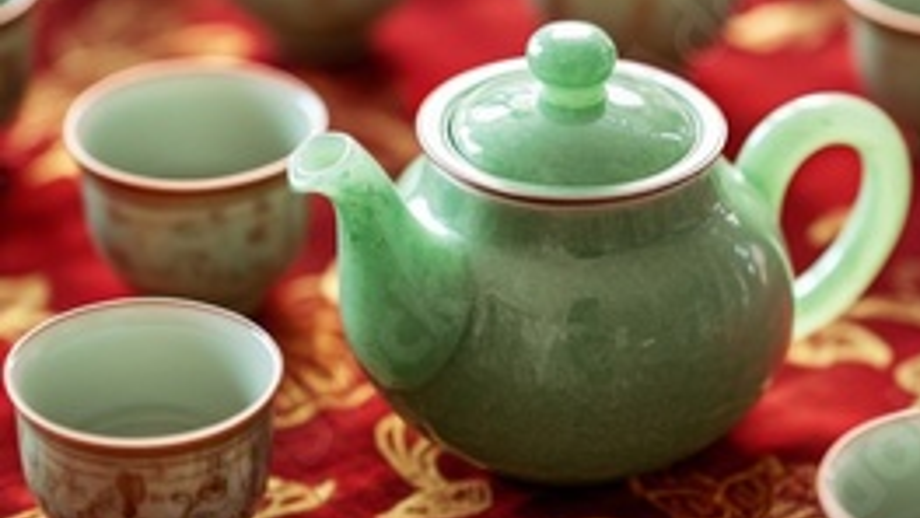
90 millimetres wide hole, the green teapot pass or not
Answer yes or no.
No.
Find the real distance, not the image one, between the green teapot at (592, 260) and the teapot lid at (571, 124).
Around 31 millimetres, point to point.
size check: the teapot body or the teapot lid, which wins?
The teapot body, I'd say.
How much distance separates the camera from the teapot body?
Looks like 1085 millimetres.
